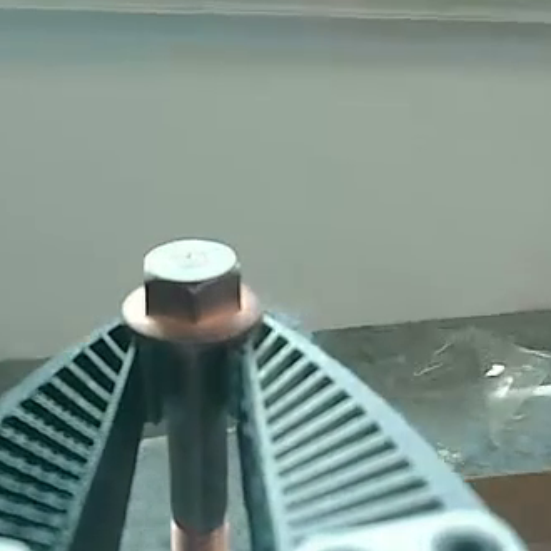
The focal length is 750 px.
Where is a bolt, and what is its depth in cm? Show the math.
Position in the image: (191, 293)
Edge pixels: (144, 281), (241, 281)
Span in pixels = 241 - 144 = 97 px
Physical span ≈ 1.4 cm
Distance = focal length * physical span / span in pixels = 750 * 1.4 / 97 = 10.8 cm
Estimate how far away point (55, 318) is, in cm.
50.9
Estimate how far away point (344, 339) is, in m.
0.59
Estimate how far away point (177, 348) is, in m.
0.11
